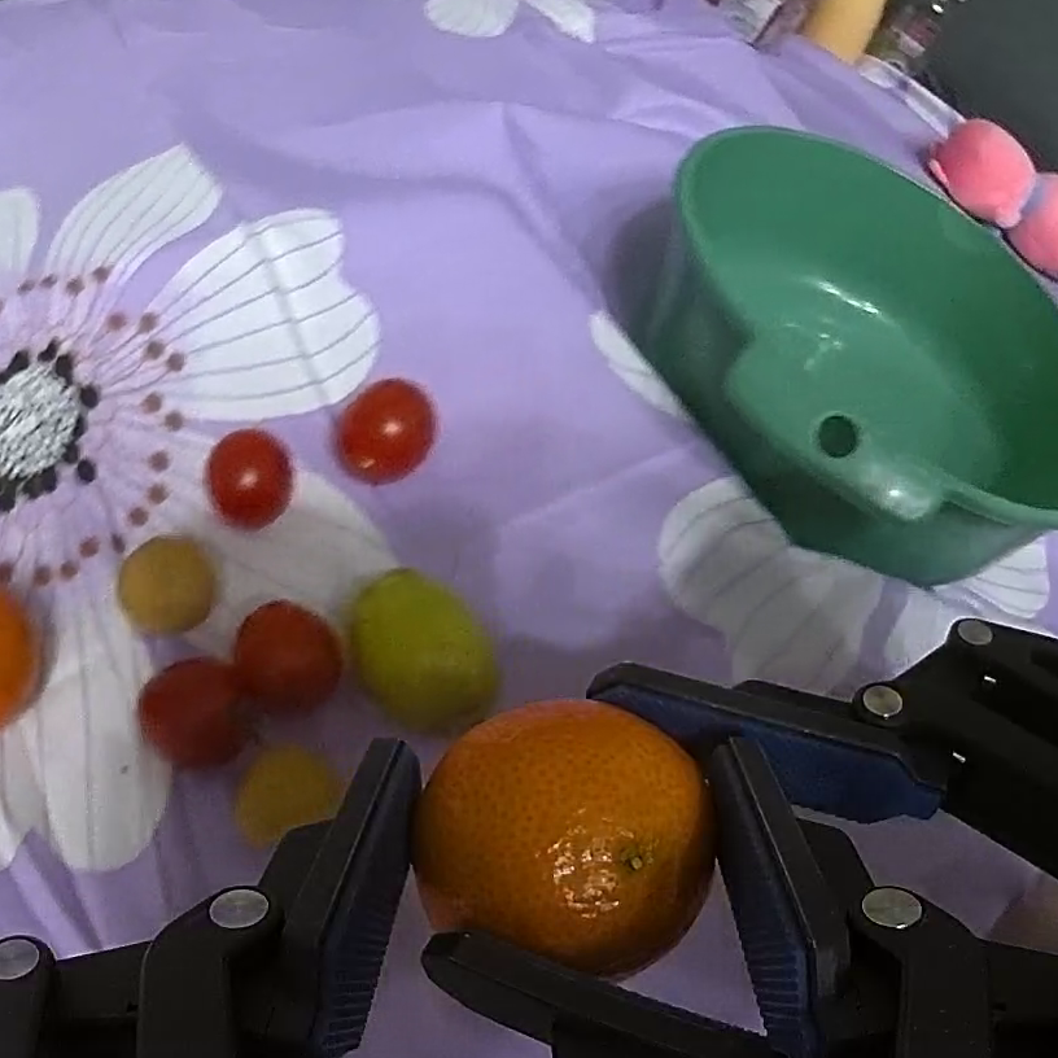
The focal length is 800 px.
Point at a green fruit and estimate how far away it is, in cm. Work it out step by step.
Pixel: (424, 646)
Endpoints: (369, 697), (472, 611)
Size in pixels = sqrt((472 - 369)^2 + (697 - 611)^2) = 134 px
Actual size ≈ 3.3 cm
Distance = focal length * actual size / size in pixels = 800 * 3.3 / 134 = 19.7 cm
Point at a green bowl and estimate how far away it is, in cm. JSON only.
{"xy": [901, 284], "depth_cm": 34.7}
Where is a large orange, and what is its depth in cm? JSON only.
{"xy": [562, 853], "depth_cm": 9.6}
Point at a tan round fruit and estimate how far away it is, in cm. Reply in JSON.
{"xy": [165, 582], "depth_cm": 18.4}
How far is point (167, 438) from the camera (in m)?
0.216
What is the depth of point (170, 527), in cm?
20.8
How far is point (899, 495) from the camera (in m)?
0.202
